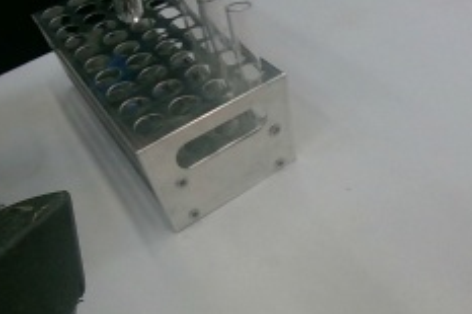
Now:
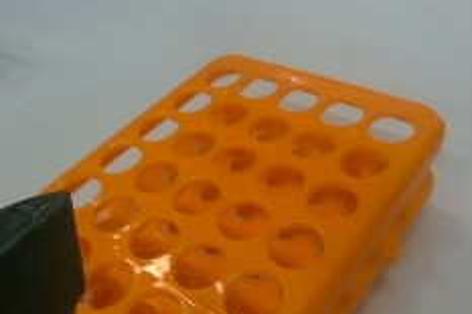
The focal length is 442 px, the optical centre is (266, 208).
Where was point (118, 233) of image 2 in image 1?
out of view
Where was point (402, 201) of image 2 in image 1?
out of view
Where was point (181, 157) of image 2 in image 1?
out of view
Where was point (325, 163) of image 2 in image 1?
out of view
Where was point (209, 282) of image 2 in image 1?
out of view
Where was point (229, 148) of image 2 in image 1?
out of view
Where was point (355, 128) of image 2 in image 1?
out of view
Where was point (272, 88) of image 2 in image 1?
out of view
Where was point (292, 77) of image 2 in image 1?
out of view
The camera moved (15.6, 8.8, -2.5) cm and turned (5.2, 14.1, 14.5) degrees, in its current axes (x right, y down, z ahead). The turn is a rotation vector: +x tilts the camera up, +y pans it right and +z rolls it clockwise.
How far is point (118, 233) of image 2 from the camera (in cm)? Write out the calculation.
Match in image 1: out of view, so can't triangulate
Depth by eye ≈ 15.8 cm
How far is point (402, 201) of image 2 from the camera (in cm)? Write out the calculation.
Match in image 1: out of view, so can't triangulate
Depth by eye ≈ 15.9 cm
